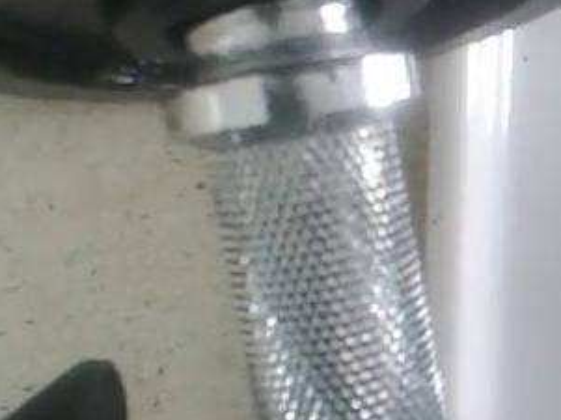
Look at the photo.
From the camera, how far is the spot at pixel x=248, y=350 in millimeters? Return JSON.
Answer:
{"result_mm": 117}
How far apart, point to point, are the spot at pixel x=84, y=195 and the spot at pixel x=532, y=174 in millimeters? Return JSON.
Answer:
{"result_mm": 82}
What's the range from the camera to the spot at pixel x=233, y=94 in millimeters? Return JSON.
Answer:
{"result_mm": 106}
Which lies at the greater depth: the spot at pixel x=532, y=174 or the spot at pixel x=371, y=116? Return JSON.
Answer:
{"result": "spot at pixel x=532, y=174"}
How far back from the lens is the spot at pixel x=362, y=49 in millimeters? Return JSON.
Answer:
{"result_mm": 108}
